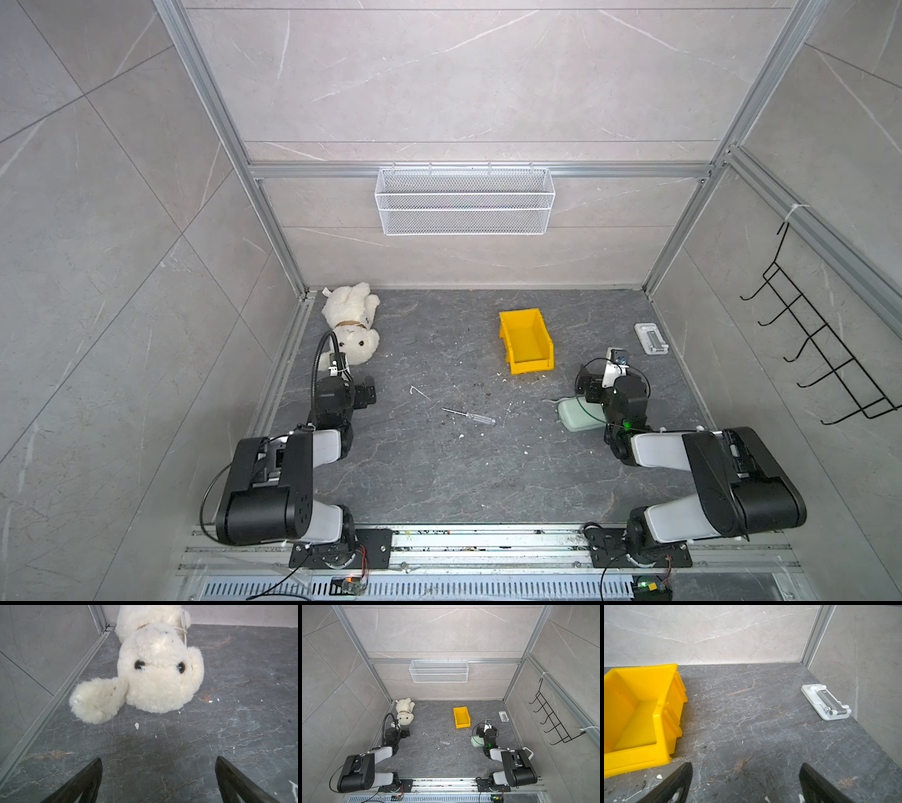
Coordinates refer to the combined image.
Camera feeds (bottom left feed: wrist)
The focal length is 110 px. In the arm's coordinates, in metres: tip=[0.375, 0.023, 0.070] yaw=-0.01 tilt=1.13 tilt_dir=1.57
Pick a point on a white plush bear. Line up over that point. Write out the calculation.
White plush bear: pixel (155, 675)
Going straight down, the gripper lands at: (160, 776)
Offset right in the image ≈ -0.003 m
Offset up in the image ≈ 0.091 m
Image right, in the arm's axes = (cos(yaw), sin(yaw)) = (cos(-0.01), sin(-0.01)) = (1.000, -0.010)
Image up, in the arm's axes = (-sin(yaw), cos(yaw)) = (0.010, 1.000)
Move = offset right × image right + offset up × image up = -0.003 × (1.000, -0.010) + 0.091 × (0.010, 1.000) = (-0.002, 0.091) m
Target = tip + move = (0.375, 0.023) + (-0.002, 0.091) = (0.373, 0.114) m
Length of the move = √((-0.002)² + 0.091²) = 0.091 m
Already lined up (within 0.02 m)? 0.091 ≥ 0.02, so no
